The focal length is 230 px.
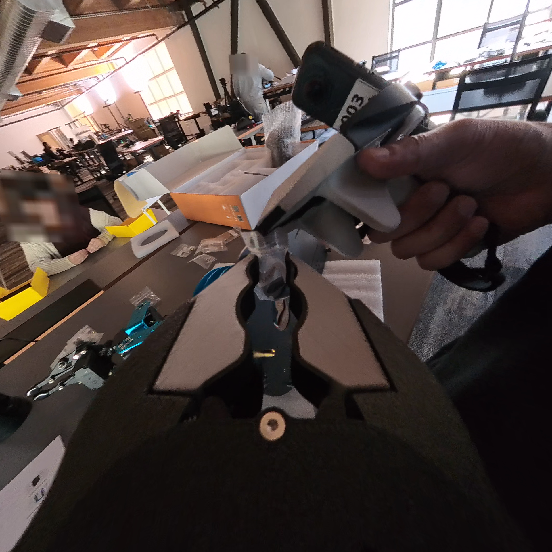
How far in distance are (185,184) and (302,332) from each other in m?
0.718

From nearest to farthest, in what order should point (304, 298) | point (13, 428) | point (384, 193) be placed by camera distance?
1. point (304, 298)
2. point (384, 193)
3. point (13, 428)

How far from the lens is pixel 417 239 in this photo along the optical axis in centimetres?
16.0

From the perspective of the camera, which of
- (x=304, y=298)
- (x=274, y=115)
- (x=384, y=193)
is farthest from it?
(x=274, y=115)

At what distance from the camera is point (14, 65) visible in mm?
3843

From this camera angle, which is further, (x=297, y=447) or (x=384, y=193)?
(x=384, y=193)

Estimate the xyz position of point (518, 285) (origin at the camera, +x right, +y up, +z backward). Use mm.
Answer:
(197, -8, -188)

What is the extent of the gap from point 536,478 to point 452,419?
7.05 inches

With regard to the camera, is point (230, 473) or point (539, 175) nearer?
point (230, 473)

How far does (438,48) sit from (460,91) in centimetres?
456.8

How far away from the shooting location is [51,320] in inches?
19.58

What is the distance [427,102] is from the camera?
80.16 inches

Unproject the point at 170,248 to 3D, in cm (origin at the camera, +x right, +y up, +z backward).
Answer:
(-27.1, 6.9, -59.2)

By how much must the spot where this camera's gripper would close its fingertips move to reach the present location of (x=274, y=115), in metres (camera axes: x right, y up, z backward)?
(-0.005, 0.454, -0.521)

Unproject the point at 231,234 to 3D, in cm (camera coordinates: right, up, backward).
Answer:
(-10.7, 10.0, -55.5)

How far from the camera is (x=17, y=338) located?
48.0 cm

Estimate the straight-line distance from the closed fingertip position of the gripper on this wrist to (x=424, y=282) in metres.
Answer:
0.266

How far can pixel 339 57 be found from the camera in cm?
17.5

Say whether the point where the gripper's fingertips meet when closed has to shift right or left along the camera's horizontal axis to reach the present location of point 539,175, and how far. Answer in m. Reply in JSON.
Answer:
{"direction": "right", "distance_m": 0.159}

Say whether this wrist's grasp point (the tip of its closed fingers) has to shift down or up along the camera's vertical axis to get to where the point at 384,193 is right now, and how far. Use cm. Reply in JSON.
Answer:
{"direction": "up", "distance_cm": 3.3}

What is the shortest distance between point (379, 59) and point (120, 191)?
178.81 inches

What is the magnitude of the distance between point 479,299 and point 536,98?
129.1 cm

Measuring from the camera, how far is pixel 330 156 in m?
0.117

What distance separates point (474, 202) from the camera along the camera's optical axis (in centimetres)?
14.4

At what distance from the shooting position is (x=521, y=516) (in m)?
0.148

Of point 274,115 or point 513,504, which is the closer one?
point 513,504

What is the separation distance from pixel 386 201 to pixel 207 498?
0.468 ft
